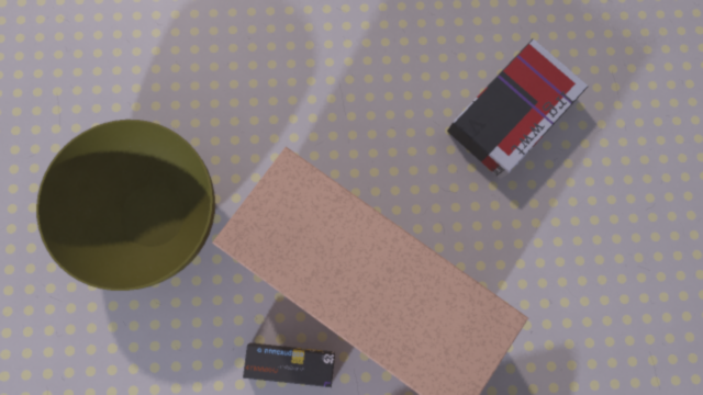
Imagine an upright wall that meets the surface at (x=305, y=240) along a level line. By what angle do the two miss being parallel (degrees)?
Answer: about 90 degrees
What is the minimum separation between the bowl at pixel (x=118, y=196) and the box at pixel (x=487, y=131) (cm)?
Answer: about 14.7 cm
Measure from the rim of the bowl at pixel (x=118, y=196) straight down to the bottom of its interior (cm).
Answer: about 4.8 cm
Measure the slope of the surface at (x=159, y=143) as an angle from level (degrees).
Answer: about 65 degrees
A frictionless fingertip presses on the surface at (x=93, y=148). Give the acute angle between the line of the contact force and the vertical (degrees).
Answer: about 74 degrees
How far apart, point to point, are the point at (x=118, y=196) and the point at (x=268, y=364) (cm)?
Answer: about 13.7 cm
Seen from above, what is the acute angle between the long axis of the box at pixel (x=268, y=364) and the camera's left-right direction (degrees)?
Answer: about 6 degrees
